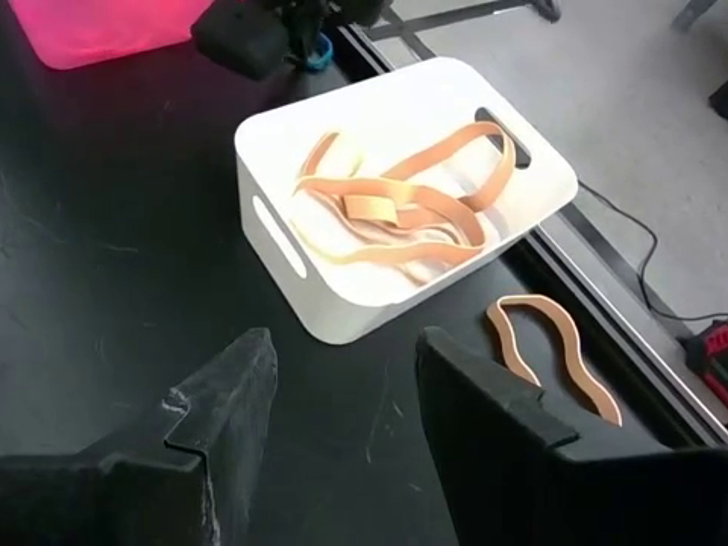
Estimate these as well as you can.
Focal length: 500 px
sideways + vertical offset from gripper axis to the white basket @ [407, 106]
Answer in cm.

Right by 6 centimetres and up by 4 centimetres

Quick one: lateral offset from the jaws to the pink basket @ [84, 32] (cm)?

Left by 19 centimetres

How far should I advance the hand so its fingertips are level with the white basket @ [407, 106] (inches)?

11 inches

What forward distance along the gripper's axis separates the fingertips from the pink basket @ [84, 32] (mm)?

347 millimetres

